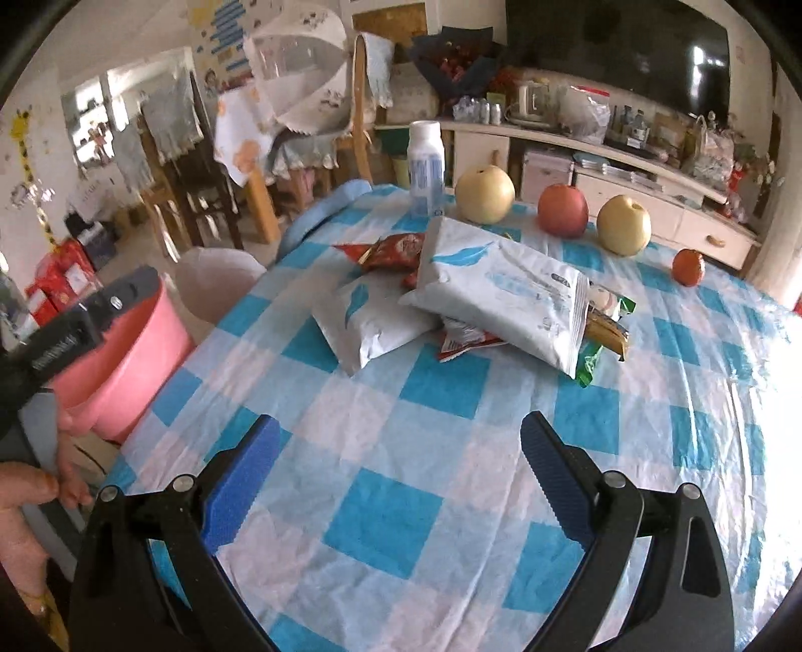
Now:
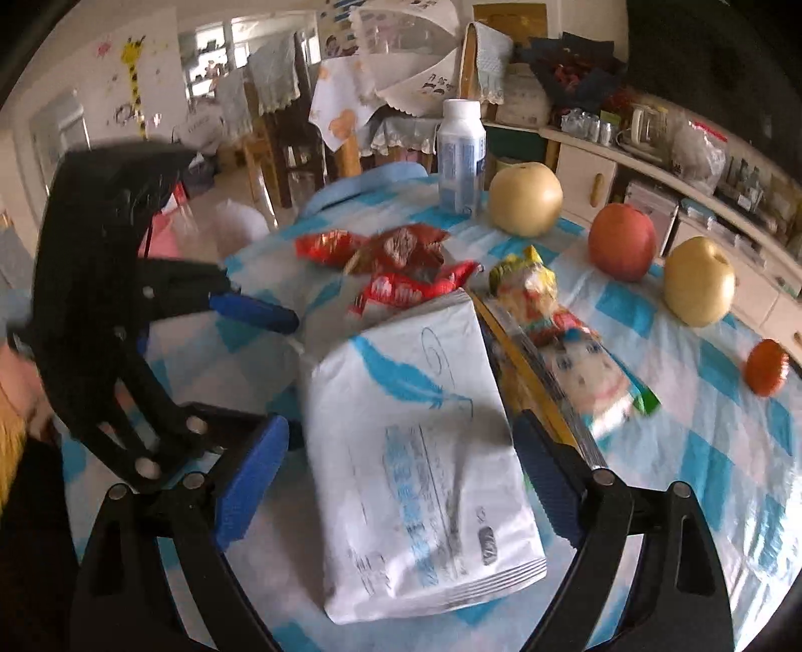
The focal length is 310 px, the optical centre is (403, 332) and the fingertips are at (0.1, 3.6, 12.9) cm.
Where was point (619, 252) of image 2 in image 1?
[565, 219]
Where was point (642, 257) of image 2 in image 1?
[581, 218]
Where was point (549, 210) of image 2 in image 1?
[508, 201]
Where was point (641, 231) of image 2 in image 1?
[578, 201]
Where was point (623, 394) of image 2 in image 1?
[616, 303]
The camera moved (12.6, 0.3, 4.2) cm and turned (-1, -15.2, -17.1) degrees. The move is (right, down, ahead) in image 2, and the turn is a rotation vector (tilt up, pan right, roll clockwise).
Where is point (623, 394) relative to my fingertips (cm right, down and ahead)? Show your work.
Same point in image 1: (616, 303)
Lens distortion: too large to triangulate
Depth ≈ 12.7 cm
Right of the camera ≈ 11.3 cm
Down from the camera ≈ 3.2 cm
From the fingertips = (right, down, depth) − fingertips = (11.3, 3.2, 12.7) − (0.1, 3.6, 12.9) = (11.2, -0.4, -0.2) cm
Between the fingers? no
